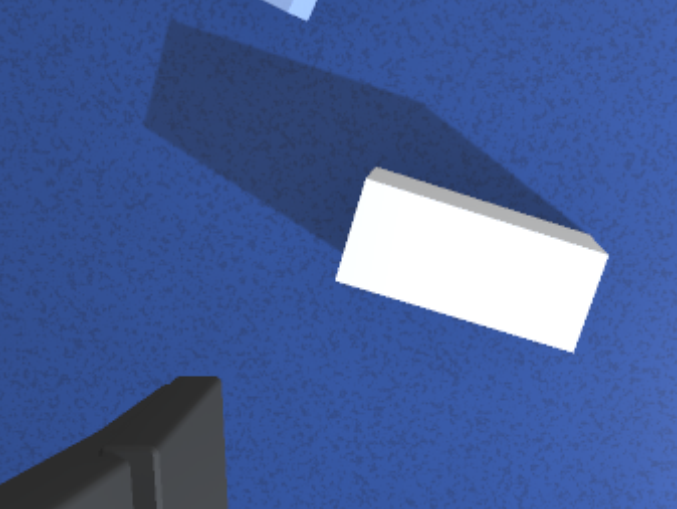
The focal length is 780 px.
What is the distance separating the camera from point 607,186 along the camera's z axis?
23.4 centimetres

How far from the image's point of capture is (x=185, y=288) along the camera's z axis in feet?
0.85

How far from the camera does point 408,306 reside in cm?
25.1

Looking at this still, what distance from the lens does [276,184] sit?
0.814 feet

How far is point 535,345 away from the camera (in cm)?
24.8

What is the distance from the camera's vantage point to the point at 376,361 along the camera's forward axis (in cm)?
25.6

